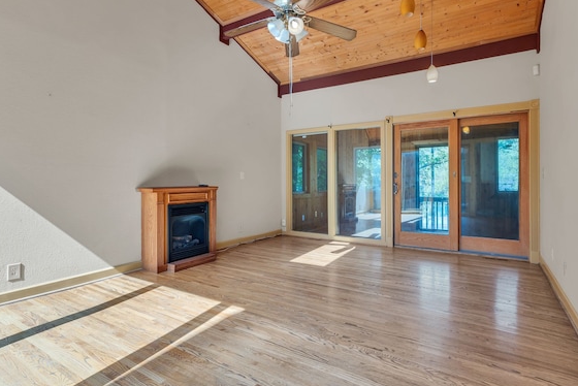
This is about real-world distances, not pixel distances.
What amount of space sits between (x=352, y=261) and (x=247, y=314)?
213 centimetres

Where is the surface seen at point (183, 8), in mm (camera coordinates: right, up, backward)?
(-1498, 2621, -4652)

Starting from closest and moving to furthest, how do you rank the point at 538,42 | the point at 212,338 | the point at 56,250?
1. the point at 212,338
2. the point at 56,250
3. the point at 538,42

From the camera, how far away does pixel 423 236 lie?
16.5ft

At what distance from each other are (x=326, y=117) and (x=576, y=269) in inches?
174

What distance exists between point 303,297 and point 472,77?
13.1ft

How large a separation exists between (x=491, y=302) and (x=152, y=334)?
289cm

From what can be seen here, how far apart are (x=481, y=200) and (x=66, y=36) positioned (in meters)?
5.56

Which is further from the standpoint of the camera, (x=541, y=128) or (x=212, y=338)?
(x=541, y=128)

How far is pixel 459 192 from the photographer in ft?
15.4

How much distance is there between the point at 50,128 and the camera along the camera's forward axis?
3.32 m

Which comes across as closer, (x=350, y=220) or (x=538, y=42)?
(x=538, y=42)

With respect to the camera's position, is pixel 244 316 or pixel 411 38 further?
pixel 411 38

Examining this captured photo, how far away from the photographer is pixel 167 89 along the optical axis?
4452mm

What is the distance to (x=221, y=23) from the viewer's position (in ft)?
17.0

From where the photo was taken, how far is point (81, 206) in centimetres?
356

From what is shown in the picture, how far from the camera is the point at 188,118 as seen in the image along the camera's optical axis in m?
4.75

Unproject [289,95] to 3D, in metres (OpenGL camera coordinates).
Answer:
(0.02, 1.96, -6.44)

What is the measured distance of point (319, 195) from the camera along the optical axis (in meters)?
6.17

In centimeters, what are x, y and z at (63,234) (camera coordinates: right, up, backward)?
(-236, -44, -341)

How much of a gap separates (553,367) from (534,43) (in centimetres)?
415

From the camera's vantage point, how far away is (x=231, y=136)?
18.0 feet

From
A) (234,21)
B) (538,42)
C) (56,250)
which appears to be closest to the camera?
(56,250)
